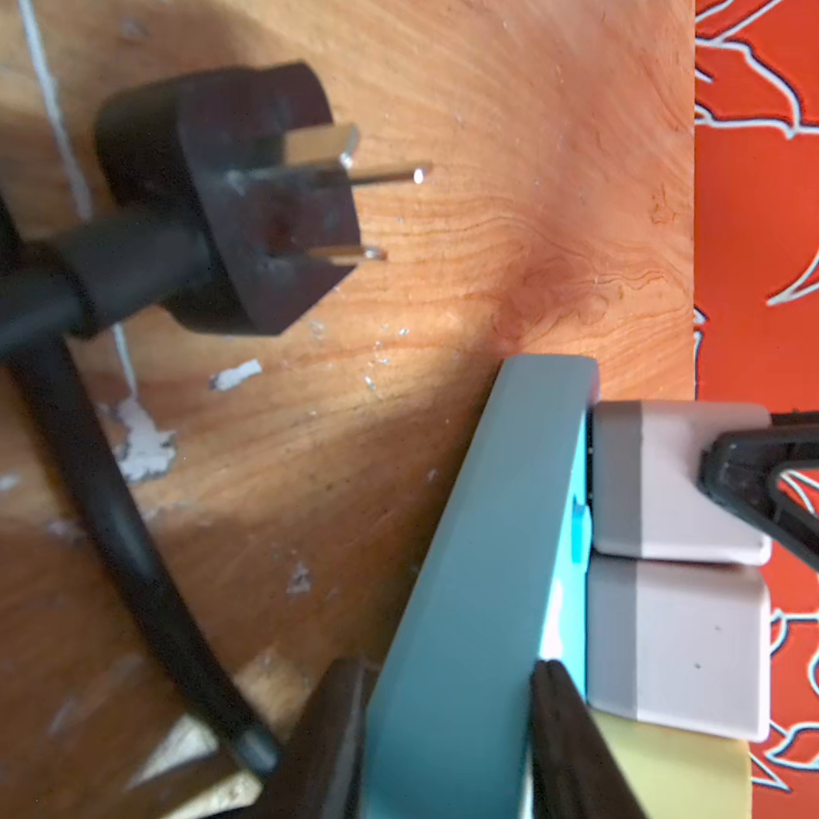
The plug seen at <226, 143> sits 3.5 inches from the gripper's fingertips.
